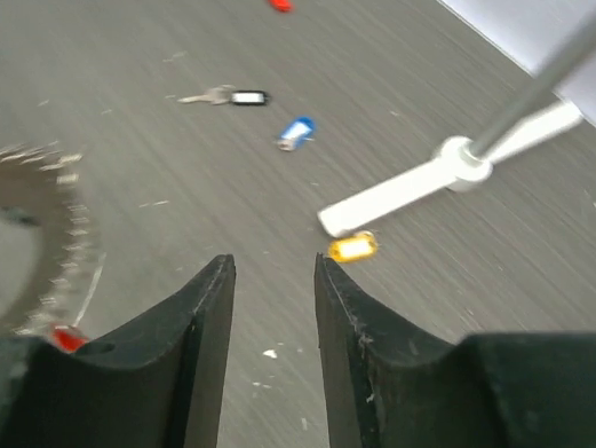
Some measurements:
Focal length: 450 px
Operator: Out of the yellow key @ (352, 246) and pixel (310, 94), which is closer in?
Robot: yellow key @ (352, 246)
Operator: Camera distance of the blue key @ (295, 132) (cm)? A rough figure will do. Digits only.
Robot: 51
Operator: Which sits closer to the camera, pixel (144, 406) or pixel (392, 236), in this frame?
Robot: pixel (144, 406)
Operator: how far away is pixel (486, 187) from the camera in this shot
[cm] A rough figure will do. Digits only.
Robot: 52
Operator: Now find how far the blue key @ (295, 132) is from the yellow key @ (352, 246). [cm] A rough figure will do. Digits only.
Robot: 15
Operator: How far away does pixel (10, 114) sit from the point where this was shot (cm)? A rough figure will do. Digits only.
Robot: 47
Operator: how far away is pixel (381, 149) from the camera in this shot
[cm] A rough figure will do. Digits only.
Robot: 52
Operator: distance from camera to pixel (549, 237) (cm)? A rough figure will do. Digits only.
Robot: 50
